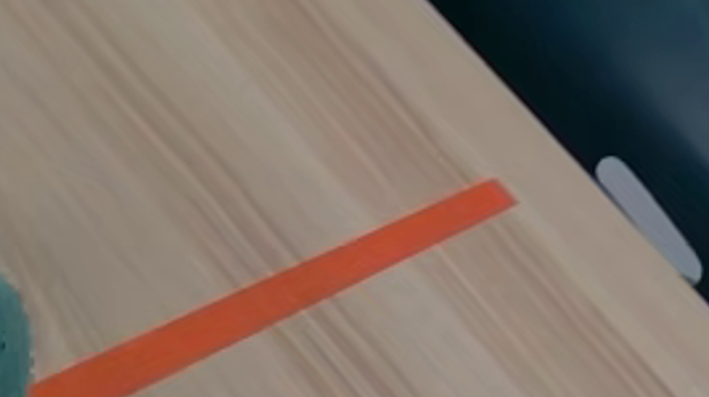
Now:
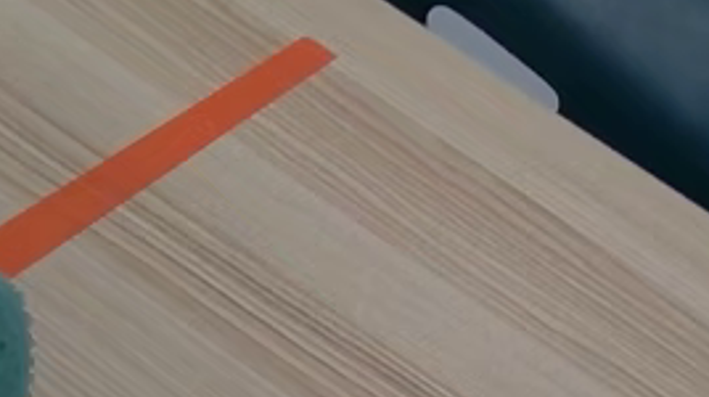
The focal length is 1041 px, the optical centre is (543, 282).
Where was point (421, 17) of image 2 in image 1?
[595, 165]
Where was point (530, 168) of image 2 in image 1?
[667, 348]
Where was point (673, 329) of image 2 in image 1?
out of view
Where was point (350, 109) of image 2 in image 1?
[519, 258]
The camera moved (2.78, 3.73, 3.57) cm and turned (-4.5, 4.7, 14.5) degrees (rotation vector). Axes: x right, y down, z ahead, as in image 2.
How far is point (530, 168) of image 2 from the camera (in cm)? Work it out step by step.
Same point in image 1: (667, 348)
Lens distortion: small
With the camera's turn undone = (667, 348) rotated by (4.5, -4.7, -14.5) degrees = (584, 245)
Parallax in y = 245 − 168 = 77 px
Pixels from centre = 245 − 282 = -37 px
Depth = (focal length × move down − pixels from centre × move ahead) ÷ parallax = (1041 × 3.73 − (-37) × 3.57) ÷ 77 = (3882.93 − (-132.09)) ÷ 77 = 4015.02 ÷ 77 = 52.1 cm
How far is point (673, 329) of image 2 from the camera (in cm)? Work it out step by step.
Same point in image 1: out of view, so can't triangulate
Depth ≈ 48.5 cm
